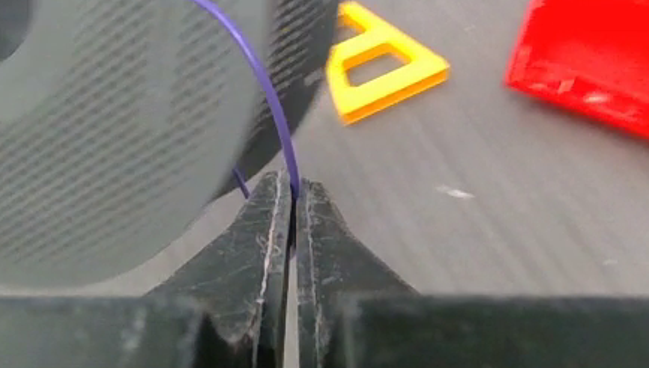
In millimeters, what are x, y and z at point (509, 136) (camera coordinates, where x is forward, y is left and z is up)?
(505, -143, 37)

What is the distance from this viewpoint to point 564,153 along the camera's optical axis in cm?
49.2

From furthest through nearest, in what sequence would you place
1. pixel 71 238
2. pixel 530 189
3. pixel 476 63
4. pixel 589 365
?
pixel 476 63 > pixel 530 189 > pixel 71 238 > pixel 589 365

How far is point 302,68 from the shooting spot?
0.168m

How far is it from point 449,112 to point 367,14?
127mm

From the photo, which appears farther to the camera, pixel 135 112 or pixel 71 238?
pixel 71 238

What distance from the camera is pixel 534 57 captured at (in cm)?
49.9

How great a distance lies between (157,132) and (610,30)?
0.492 m

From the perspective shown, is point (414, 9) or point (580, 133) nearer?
point (580, 133)

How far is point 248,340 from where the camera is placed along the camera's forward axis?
52 mm

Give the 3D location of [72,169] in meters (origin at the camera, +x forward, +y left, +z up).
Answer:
(0.187, 0.074, 0.004)

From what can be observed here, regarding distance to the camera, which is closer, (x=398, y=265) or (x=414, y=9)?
(x=398, y=265)

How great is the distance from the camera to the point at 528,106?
51.9 cm

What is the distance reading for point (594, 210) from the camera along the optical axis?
0.463m

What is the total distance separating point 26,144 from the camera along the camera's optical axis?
18.9 cm

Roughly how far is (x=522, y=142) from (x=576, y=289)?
0.121m

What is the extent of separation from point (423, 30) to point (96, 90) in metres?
0.446

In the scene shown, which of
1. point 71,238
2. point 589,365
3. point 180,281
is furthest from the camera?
point 71,238

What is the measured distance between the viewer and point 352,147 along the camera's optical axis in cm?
51.6

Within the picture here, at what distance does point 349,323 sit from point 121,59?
14.9cm

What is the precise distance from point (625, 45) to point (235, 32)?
1.576 feet

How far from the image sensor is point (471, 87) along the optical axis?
53.7 centimetres

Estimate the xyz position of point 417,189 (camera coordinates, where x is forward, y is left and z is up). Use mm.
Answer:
(487, -69, -3)
